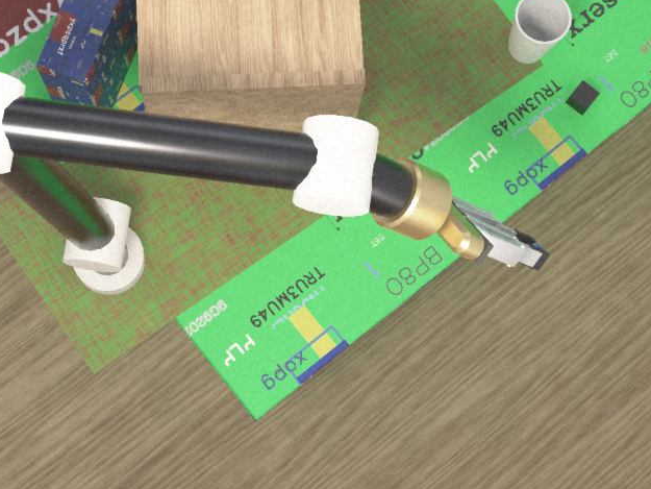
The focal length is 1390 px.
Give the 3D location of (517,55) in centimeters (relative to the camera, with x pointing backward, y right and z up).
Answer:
(-177.8, 24.5, 24.1)

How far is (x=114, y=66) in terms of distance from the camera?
167.2 centimetres

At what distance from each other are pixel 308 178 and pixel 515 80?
690 mm

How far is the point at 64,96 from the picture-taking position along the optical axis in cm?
164.4

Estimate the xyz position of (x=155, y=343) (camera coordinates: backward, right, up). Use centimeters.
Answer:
(-242.2, -29.6, -17.2)

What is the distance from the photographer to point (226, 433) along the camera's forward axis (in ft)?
7.87

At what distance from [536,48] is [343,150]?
24.53 inches

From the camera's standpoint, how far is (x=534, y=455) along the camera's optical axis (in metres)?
2.42

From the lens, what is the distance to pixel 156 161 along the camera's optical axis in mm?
1153

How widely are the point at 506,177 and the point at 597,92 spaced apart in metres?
0.16

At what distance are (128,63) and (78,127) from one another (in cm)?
62.9

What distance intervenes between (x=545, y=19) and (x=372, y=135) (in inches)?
25.69

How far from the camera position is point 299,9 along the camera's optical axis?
143.1 centimetres

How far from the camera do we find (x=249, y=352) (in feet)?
5.59

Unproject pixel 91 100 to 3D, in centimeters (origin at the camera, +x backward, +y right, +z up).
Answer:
(-161.7, -27.3, 16.7)

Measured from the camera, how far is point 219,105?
146.4 centimetres

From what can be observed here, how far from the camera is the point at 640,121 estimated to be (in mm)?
2551

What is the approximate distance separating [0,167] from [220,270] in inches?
23.65
